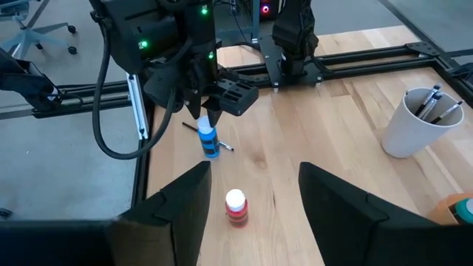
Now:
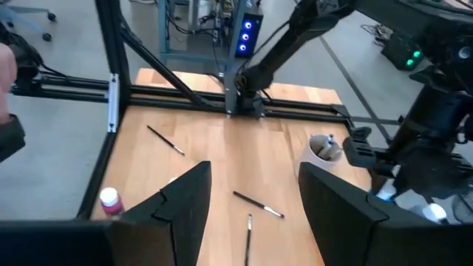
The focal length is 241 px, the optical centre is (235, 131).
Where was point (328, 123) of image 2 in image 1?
[407, 70]
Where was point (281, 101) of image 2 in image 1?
[338, 56]
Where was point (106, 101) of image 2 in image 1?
[131, 104]
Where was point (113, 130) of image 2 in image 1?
[145, 136]
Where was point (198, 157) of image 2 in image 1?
[251, 149]
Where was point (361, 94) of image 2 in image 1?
[416, 27]
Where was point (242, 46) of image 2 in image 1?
[264, 8]
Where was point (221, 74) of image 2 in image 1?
[255, 41]
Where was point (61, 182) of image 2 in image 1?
[117, 189]
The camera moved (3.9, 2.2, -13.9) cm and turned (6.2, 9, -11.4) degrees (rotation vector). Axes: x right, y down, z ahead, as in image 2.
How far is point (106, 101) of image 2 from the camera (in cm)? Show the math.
Same point in image 1: (131, 104)
Lens distortion: small
With the camera's turn undone = (131, 104) rotated by (-6.2, -9, 11.4) degrees = (90, 104)
Disparity in x = 90 − 106 = -16 px
Pixels from centre = 90 − 235 = -145 px
Depth = (focal length × move right − pixels from centre × move ahead) / disparity = (241 × 3.9 − (-145) × (-13.9)) / (-16) = (939.9 − 2015.5) / (-16) = -1075.6 / (-16) = 67.2 cm
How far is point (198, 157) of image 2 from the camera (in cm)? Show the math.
Same point in image 1: (251, 149)
Lens distortion: small
With the camera's turn undone = (251, 149) rotated by (-6.2, -9, 11.4) degrees = (207, 175)
Disparity in y = 175 − 157 = 18 px
Pixels from centre = 175 − 131 = 44 px
Depth = (focal length × move down − pixels from centre × move ahead) / disparity = (241 × 2.2 − 44 × (-13.9)) / 18 = (530.2 − (-611.6)) / 18 = 1141.8 / 18 = 63.4 cm
